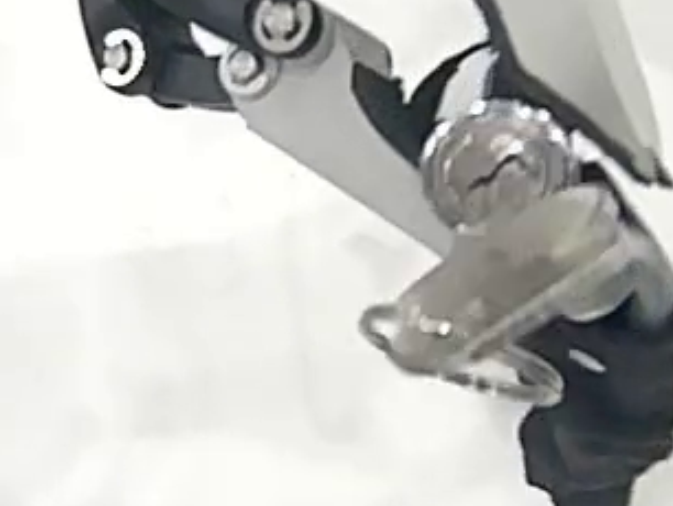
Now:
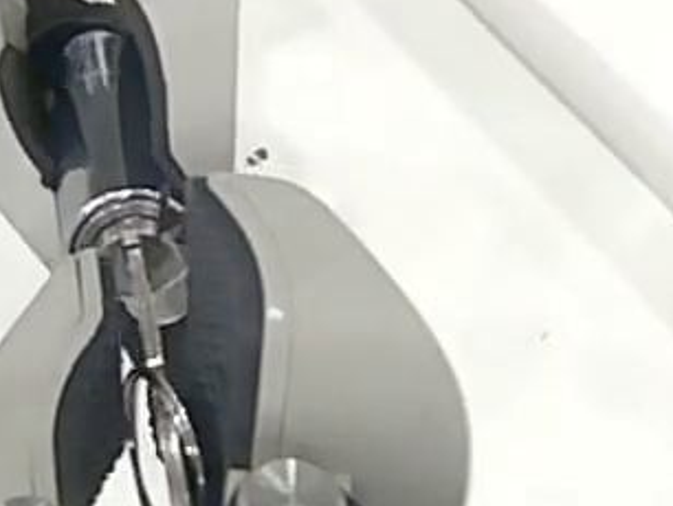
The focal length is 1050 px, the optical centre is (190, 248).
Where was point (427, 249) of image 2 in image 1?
out of view
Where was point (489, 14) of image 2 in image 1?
out of view
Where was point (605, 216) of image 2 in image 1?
out of view
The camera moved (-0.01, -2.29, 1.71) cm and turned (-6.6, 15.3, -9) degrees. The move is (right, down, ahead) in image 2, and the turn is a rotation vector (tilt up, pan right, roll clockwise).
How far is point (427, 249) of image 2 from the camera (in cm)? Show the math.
In image 1: out of view, so can't triangulate
Depth by eye ≈ 42.7 cm
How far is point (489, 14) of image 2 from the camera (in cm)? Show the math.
In image 1: out of view, so can't triangulate
Depth by eye ≈ 43.1 cm
